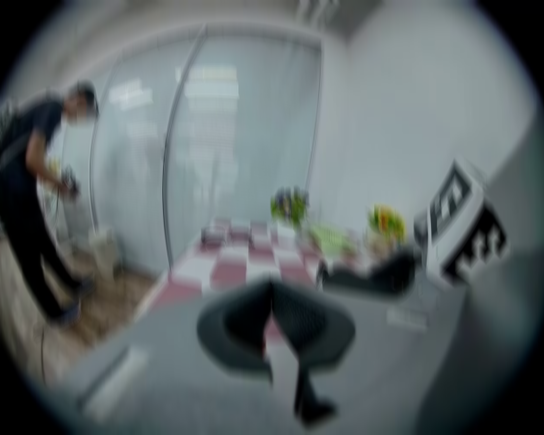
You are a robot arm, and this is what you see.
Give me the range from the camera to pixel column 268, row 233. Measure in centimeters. 45.4
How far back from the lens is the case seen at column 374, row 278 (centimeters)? 15.6
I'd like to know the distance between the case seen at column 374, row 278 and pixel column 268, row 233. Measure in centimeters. 34.3
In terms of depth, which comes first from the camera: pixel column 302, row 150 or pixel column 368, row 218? pixel column 368, row 218
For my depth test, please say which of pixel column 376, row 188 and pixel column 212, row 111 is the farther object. pixel column 212, row 111
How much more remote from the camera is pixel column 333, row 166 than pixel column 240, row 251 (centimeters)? 59.9
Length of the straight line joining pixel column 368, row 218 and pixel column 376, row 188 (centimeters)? 30.3
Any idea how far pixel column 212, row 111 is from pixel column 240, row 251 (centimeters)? 100.3
